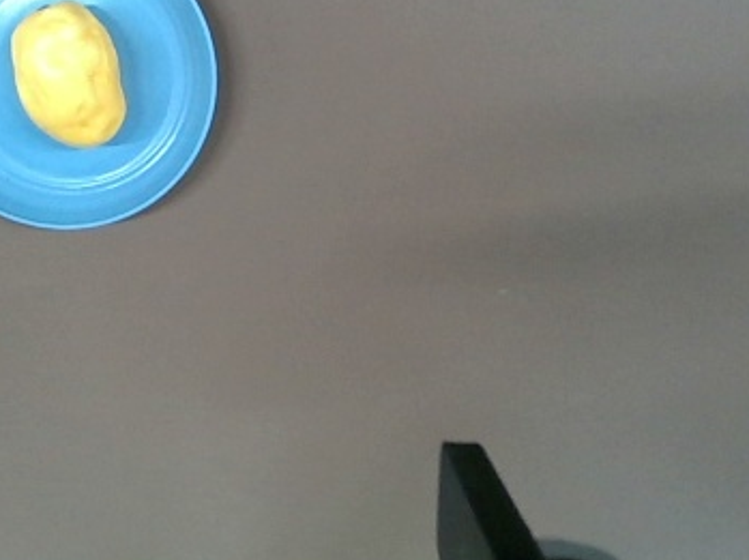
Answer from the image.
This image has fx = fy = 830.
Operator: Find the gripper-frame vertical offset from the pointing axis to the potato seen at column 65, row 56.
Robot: up: 8.1 centimeters
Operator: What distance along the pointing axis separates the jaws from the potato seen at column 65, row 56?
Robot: roughly 33.9 centimeters
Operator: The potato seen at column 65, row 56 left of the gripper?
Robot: yep
